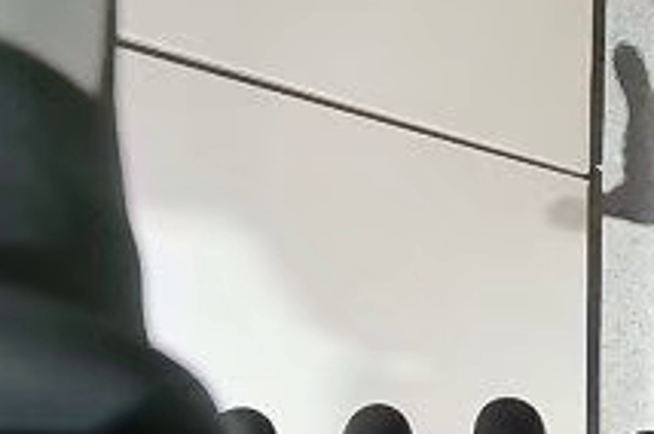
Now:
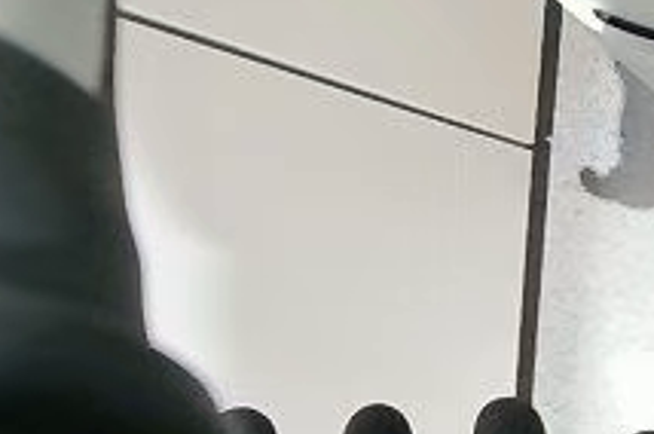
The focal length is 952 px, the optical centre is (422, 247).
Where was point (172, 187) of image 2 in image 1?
[238, 235]
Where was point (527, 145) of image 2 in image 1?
[581, 174]
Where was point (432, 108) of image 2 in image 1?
[485, 140]
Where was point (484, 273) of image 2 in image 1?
[544, 309]
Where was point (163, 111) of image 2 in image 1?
[226, 155]
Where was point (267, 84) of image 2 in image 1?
[326, 122]
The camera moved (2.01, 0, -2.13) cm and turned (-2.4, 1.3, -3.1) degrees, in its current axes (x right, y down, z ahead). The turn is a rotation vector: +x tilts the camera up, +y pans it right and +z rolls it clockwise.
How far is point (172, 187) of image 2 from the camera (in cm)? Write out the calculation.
In image 1: (238, 235)
Lens distortion: small
With the camera's turn undone = (238, 235) rotated by (2.4, -1.3, 3.1) degrees = (217, 184)
Disparity in x = 217 - 172 = 45 px
Pixels from centre = 217 - 422 = -205 px
Depth = (focal length * move right - pixels from centre * move ahead) / disparity = (952 * 2.01 - (-205) * (-2.13)) / 45 = (1913.52 - 436.65) / 45 = 1476.87 / 45 = 32.8 cm
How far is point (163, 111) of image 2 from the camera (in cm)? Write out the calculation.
In image 1: (226, 155)
Lens distortion: small
With the camera's turn undone = (226, 155) rotated by (2.4, -1.3, 3.1) degrees = (209, 103)
Disparity in x = 209 - 163 = 46 px
Pixels from centre = 209 - 422 = -213 px
Depth = (focal length * move right - pixels from centre * move ahead) / disparity = (952 * 2.01 - (-213) * (-2.13)) / 46 = (1913.52 - 453.69) / 46 = 1459.83 / 46 = 31.7 cm
